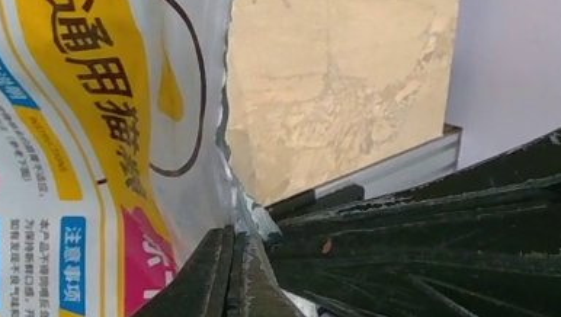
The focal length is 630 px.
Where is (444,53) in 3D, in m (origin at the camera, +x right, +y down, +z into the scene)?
(0.191, -0.124, 0.734)

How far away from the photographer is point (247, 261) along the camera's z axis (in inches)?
4.70

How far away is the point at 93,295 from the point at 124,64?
0.092 m

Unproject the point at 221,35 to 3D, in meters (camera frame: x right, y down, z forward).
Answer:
(-0.013, -0.026, 0.132)

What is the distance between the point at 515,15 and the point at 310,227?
0.632m

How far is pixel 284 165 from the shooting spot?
595 millimetres

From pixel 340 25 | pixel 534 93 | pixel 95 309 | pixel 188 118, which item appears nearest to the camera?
pixel 188 118

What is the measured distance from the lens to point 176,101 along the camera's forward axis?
0.151 meters

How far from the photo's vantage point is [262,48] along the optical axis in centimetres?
52.9

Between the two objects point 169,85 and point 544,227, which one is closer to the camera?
point 544,227

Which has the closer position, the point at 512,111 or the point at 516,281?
the point at 516,281

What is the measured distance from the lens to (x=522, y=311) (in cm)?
14.9

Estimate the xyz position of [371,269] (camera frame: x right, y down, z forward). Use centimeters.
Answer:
(2.1, 2.6, 14.8)

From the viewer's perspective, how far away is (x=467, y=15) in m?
0.748

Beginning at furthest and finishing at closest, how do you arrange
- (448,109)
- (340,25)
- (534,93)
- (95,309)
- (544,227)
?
(448,109) > (534,93) > (340,25) > (95,309) > (544,227)

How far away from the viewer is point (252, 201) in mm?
160

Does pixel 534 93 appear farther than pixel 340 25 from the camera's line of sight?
Yes

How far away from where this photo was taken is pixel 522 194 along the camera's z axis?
0.137m

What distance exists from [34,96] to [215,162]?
7.0 cm

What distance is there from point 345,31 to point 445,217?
0.478 meters

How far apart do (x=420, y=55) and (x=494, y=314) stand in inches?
23.05

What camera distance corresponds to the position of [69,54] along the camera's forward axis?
0.164 metres

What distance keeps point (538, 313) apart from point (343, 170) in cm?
51.6
